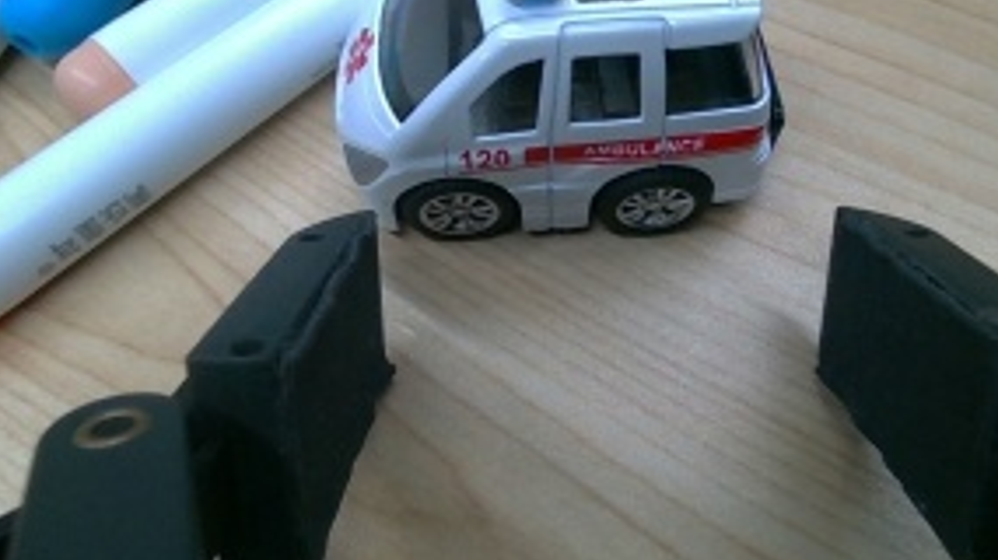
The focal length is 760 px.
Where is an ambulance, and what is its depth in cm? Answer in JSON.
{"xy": [569, 68], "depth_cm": 9.3}
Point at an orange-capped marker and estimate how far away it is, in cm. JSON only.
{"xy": [148, 141], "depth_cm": 11.7}
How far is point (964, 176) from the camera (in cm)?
12.4
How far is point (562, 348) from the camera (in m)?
0.11
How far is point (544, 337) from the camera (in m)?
0.11
